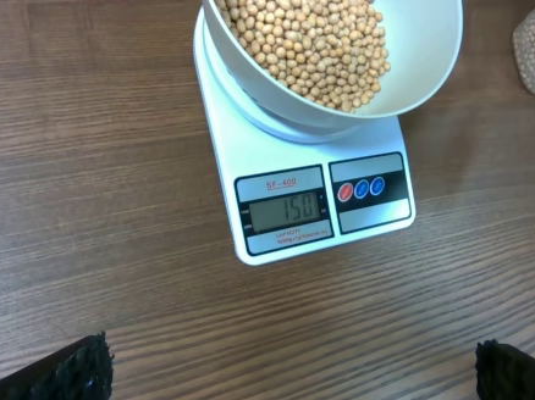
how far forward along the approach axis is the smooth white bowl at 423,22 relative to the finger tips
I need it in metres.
0.238 m

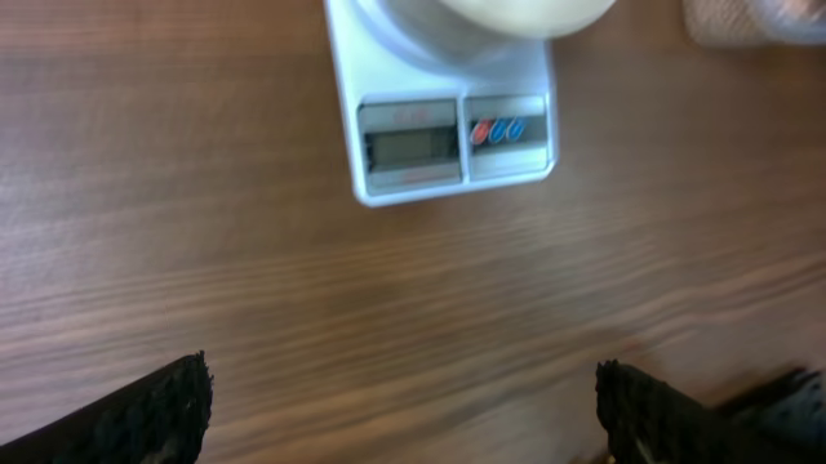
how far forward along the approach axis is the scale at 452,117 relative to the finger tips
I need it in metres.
0.206 m

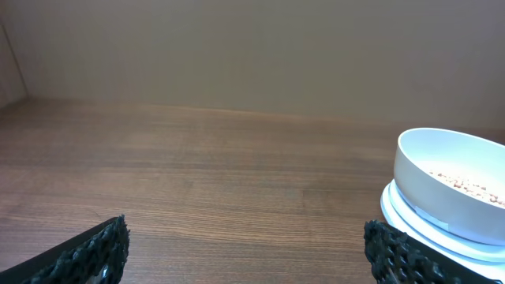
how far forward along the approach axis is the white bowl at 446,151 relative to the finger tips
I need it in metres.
0.248 m

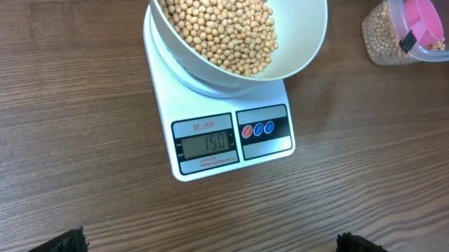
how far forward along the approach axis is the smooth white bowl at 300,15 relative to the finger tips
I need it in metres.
0.238 m

